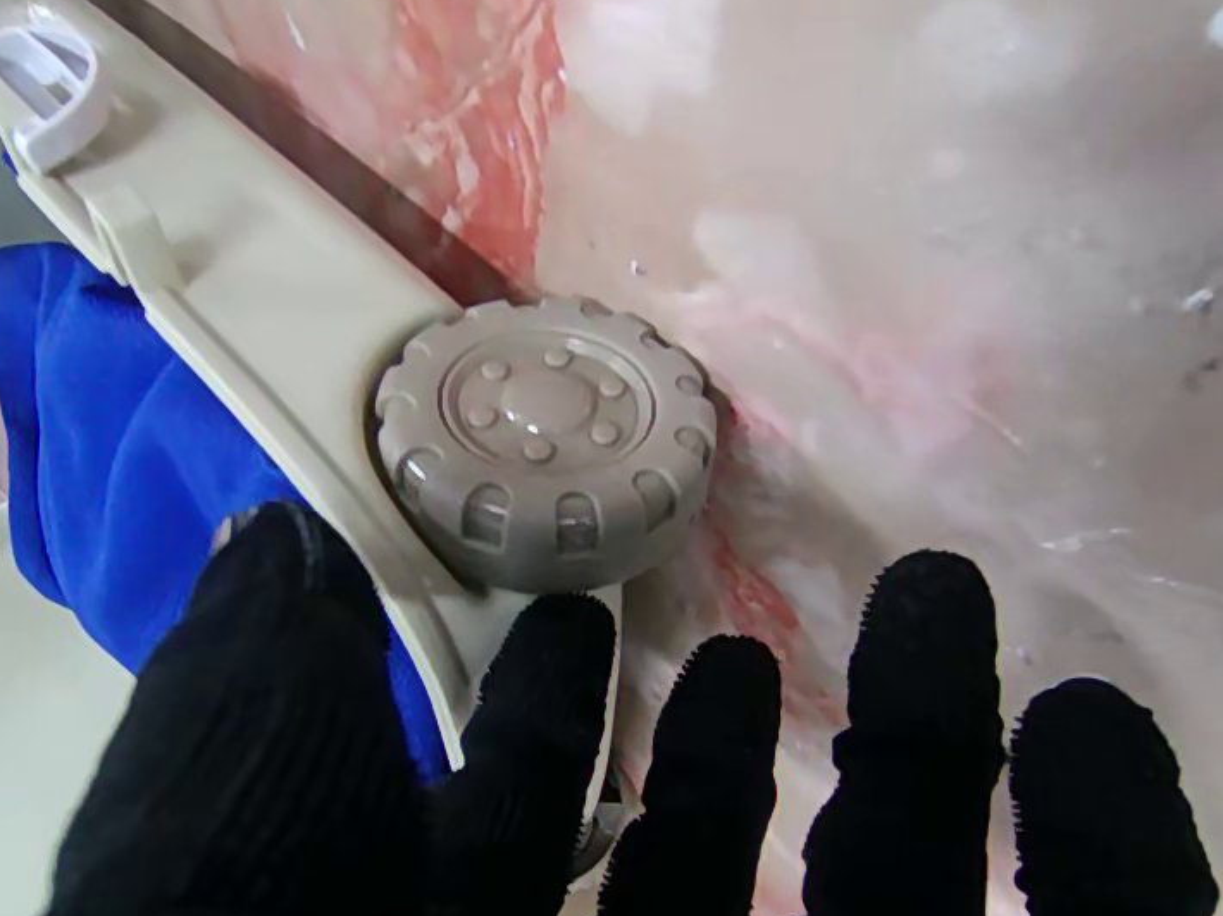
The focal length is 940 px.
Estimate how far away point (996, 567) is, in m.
0.143
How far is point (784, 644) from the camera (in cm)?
19.7
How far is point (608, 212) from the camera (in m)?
0.163
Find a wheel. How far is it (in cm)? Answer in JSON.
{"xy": [543, 441], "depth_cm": 15.0}
